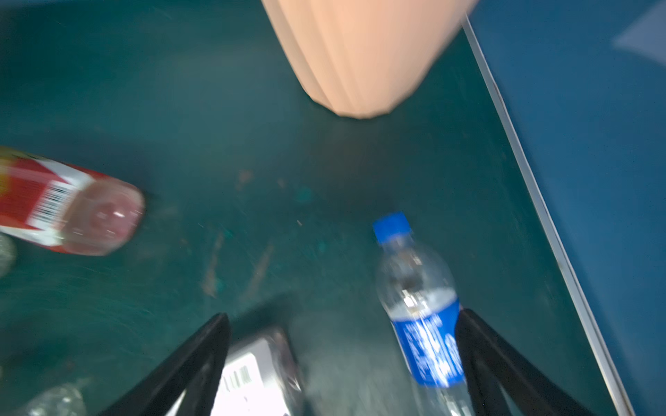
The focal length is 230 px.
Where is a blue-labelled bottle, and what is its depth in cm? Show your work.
Location: (415, 279)
Endpoints: (393, 325), (459, 306)
Size in the image = √((459 − 393)² + (325 − 306)²) = 69 px
Real size ≈ 5.0 cm
Distance = focal length × real size / size in the image = 230 × 5.0 / 69 = 16.7 cm
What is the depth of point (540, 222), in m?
0.239
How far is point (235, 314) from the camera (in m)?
0.221
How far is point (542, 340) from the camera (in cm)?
21.2
